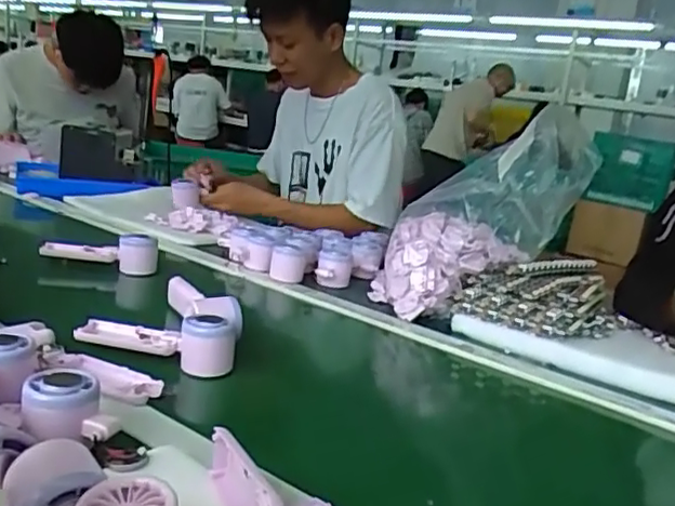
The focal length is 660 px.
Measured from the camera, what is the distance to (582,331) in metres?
0.871

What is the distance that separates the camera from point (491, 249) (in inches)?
36.48

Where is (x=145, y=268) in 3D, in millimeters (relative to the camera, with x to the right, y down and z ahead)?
(-290, 24, 1007)

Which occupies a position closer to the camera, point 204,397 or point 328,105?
point 204,397

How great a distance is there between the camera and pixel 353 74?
1.555 m

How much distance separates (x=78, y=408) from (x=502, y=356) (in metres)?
0.536

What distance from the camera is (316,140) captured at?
146.2 cm

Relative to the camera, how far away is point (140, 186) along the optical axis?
4.794 ft

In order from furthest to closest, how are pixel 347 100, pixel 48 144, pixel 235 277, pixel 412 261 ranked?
pixel 48 144 > pixel 347 100 > pixel 235 277 > pixel 412 261

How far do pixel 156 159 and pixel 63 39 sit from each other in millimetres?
590

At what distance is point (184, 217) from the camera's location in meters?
1.250

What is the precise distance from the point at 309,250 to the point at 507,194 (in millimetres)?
374

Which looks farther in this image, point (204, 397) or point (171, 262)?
point (171, 262)

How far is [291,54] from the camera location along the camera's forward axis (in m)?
1.411

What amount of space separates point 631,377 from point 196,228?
0.782 meters

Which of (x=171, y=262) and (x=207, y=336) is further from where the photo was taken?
(x=171, y=262)

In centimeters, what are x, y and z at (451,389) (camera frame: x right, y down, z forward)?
(16.5, 19.8, 95.8)

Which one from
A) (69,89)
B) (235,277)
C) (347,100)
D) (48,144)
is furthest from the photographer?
(69,89)

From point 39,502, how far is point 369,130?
106.5 centimetres

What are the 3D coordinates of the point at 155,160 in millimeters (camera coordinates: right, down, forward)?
(-488, -248, 1784)

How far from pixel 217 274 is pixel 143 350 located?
17.29 inches

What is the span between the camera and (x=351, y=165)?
138.7cm

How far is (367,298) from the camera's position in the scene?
3.371 feet
